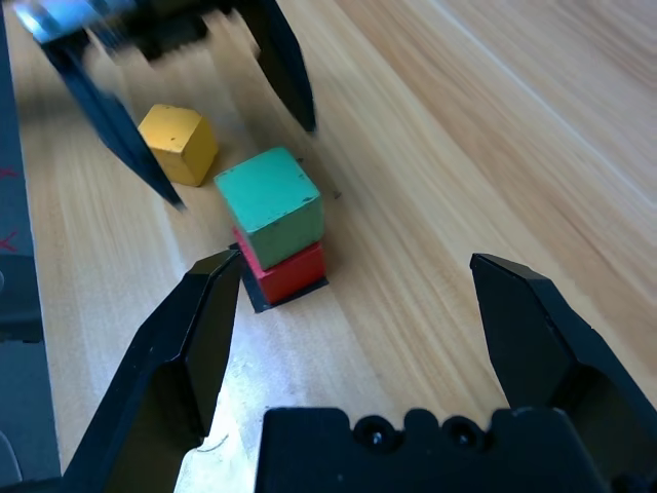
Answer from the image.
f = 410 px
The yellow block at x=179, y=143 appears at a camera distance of 273 mm.
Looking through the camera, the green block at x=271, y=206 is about 196 mm away.
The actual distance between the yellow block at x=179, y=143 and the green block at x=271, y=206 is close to 117 mm.
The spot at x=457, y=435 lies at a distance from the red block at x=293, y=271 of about 176 mm.
